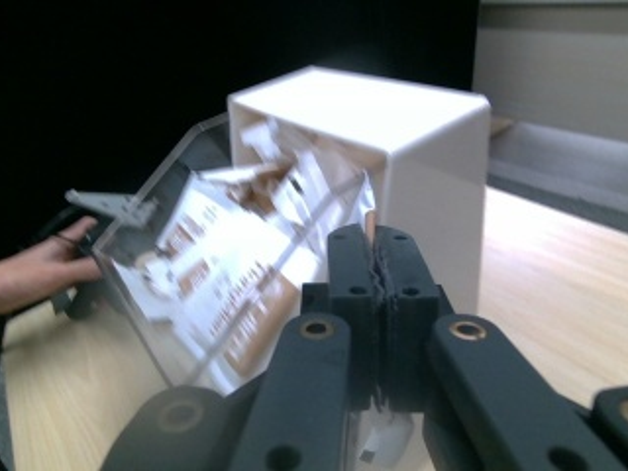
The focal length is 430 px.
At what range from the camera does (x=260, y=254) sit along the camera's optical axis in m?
0.19

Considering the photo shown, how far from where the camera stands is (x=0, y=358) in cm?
49.0

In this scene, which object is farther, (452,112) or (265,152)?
(265,152)

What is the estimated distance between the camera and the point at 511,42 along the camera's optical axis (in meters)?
1.55

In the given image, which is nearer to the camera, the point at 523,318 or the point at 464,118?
the point at 464,118

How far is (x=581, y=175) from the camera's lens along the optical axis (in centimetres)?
172.9

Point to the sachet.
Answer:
(369, 209)

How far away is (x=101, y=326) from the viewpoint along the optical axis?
49.7 cm

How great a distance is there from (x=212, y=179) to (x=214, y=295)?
7.5 cm

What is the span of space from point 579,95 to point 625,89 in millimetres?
138

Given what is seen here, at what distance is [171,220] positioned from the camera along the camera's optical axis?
0.840ft

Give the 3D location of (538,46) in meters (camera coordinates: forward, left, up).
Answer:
(1.482, -0.801, 0.676)

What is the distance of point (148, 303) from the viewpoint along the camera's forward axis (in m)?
0.22

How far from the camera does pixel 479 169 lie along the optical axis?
202 mm

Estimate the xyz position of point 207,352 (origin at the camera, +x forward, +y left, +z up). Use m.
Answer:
(0.188, 0.046, -0.051)

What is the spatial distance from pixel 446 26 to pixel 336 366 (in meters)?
1.32

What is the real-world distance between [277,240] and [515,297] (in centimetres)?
32.0

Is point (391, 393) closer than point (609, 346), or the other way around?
point (391, 393)
